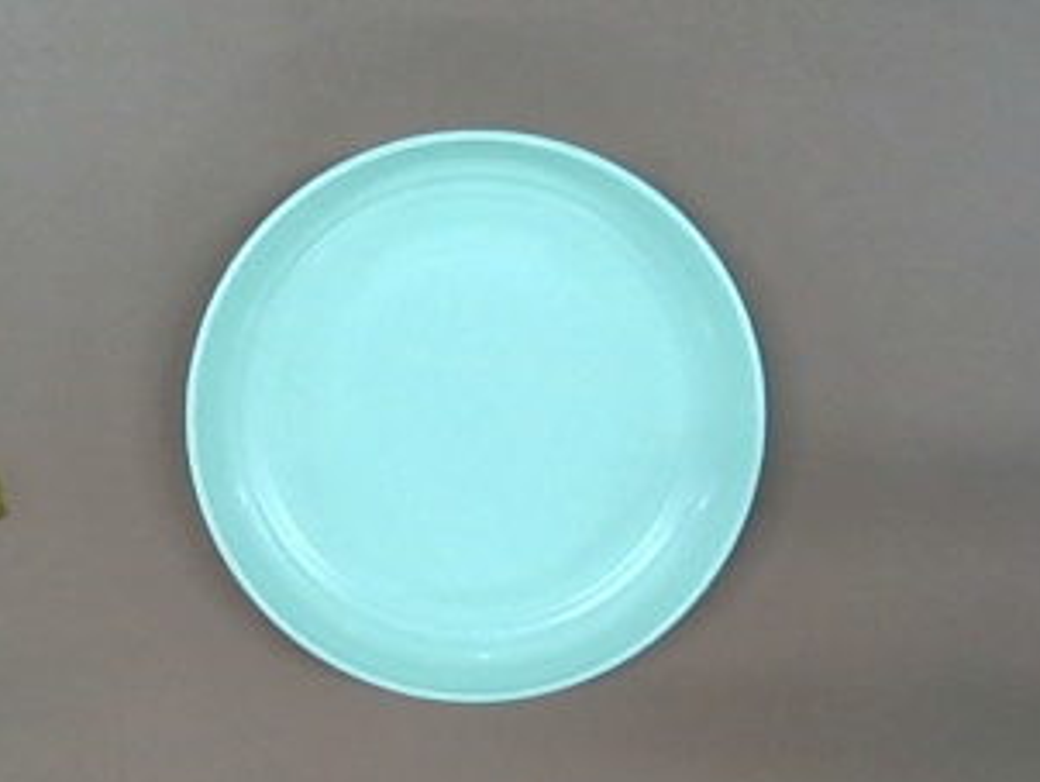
Judging by the image, how wide do you think the blue plate @ (476, 370) is?
[a] 89.9 cm [b] 42.1 cm [c] 19.7 cm
Answer: [c] 19.7 cm
Please tell me the depth of the blue plate @ (476, 370) as seen from the camera.
[a] 47.3 cm [b] 79.8 cm
Answer: [a] 47.3 cm
